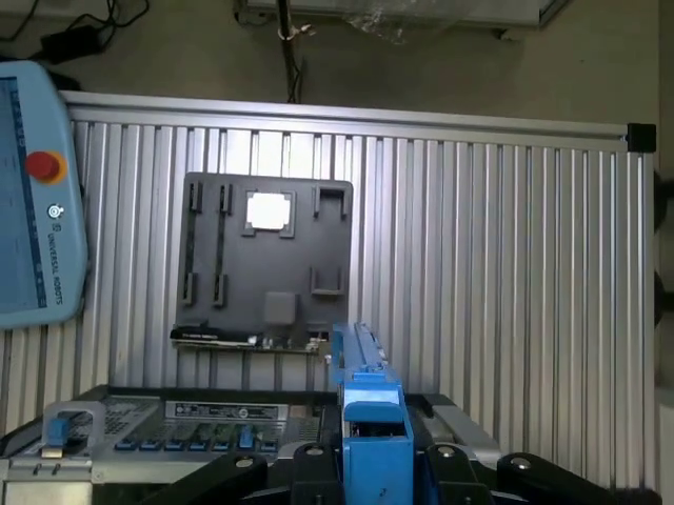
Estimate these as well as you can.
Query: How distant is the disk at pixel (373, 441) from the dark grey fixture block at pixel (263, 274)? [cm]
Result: 41.0 cm
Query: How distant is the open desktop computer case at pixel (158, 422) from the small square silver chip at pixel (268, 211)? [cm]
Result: 25.9 cm
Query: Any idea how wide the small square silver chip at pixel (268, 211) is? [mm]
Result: 50 mm
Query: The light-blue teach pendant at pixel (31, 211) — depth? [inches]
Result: 18.0 in
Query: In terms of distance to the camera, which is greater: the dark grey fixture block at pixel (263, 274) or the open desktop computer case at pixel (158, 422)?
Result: the dark grey fixture block
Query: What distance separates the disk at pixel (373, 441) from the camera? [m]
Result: 0.103 m
